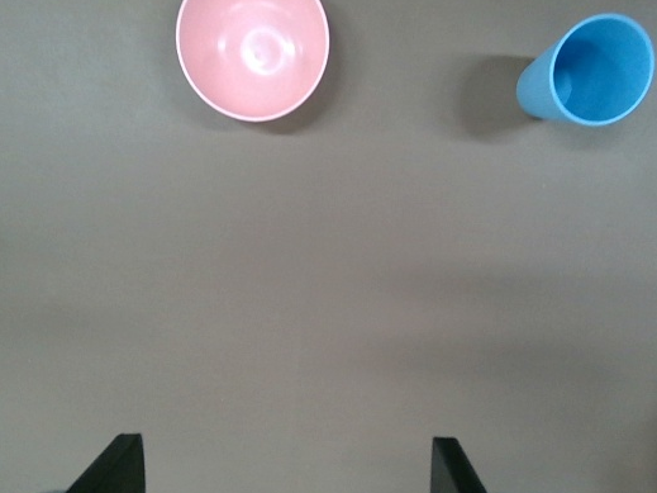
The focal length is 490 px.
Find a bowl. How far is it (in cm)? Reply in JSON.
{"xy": [252, 32], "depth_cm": 46.4}
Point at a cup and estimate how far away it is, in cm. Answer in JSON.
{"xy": [590, 80], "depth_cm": 45.6}
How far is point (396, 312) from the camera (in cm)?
54.3
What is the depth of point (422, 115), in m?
0.495
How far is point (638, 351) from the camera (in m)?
0.553
